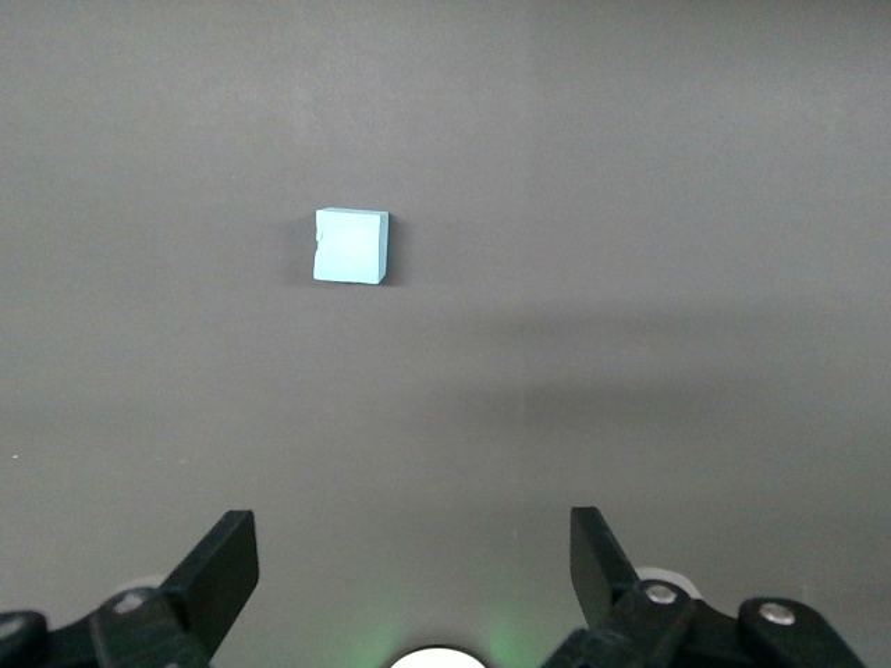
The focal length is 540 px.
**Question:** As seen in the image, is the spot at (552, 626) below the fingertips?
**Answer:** Yes.

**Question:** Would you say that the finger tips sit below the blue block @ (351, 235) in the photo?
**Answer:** Yes.

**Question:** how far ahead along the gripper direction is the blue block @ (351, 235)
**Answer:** Approx. 12.9 in.

